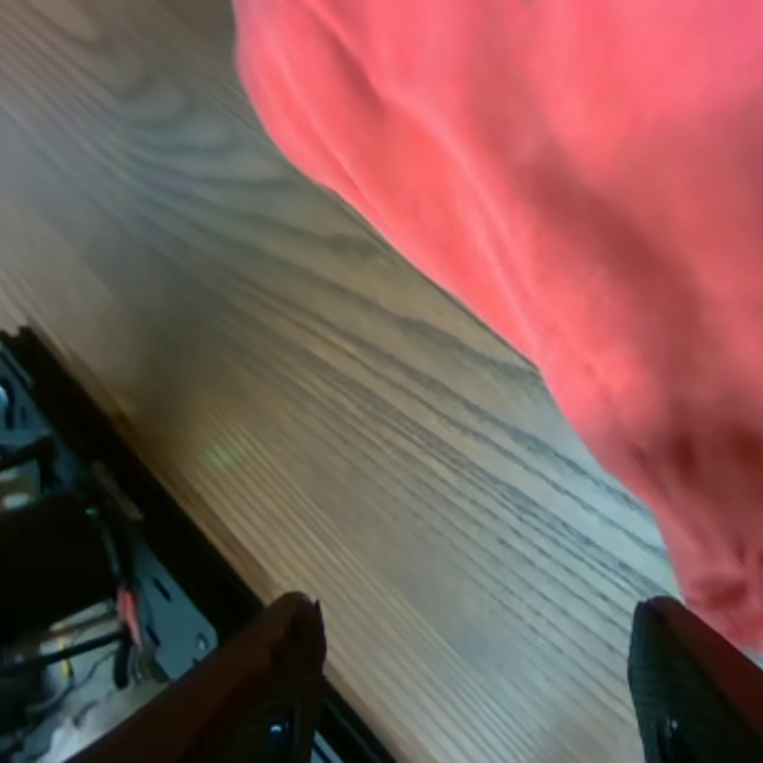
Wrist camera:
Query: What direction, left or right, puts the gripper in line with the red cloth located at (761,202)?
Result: Right, I think.
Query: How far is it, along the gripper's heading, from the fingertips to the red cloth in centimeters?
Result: 5.1 cm.
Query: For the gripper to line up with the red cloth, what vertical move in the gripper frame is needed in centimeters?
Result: The red cloth is 4.9 cm up.
